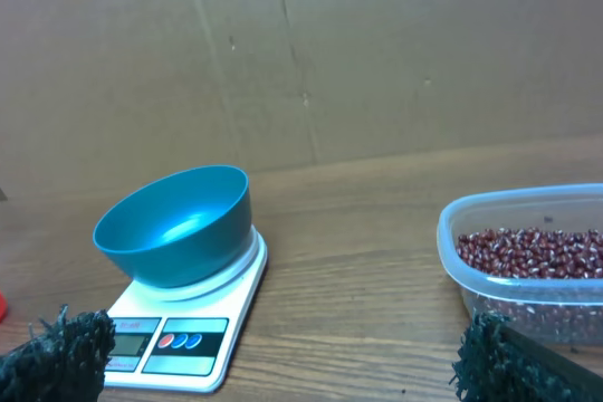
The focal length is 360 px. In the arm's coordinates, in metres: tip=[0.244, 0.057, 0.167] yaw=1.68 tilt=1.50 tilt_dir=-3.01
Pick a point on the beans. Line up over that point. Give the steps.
Beans: pixel (556, 255)
Where the gripper would land: below the image
Error right in the image ≈ 0.177 m
Error up in the image ≈ 0.157 m
Image right, in the arm's axes = (cos(yaw), sin(yaw)) = (cos(1.68), sin(1.68)) = (-0.109, 0.994)
Image up, in the arm's axes = (-sin(yaw), cos(yaw)) = (-0.994, -0.109)
Move = error right × image right + error up × image up = 0.177 × (-0.109, 0.994) + 0.157 × (-0.994, -0.109) = (-0.175, 0.159) m
Target = tip + move = (0.244, 0.057) + (-0.175, 0.159) = (0.069, 0.216) m
Length of the move = √((-0.175)² + 0.159²) = 0.236 m
Lined up to begin with (within 0.02 m)? 0.236 ≥ 0.02, so no
